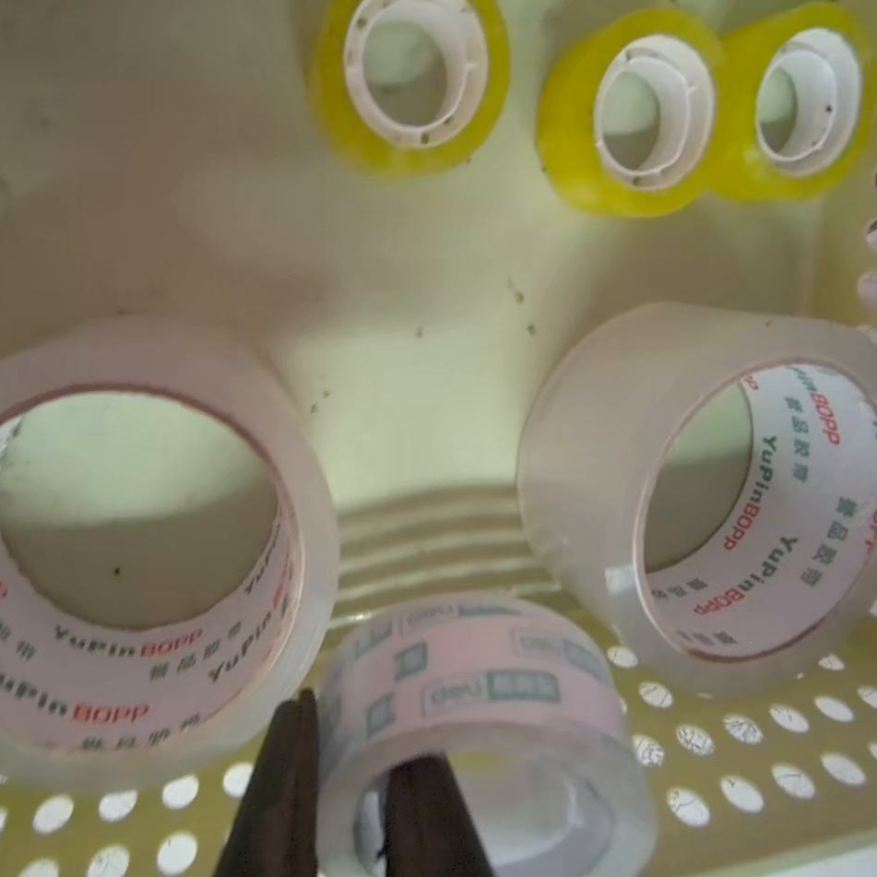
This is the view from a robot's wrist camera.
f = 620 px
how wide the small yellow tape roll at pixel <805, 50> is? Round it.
4 centimetres

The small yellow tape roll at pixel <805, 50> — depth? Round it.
17 centimetres

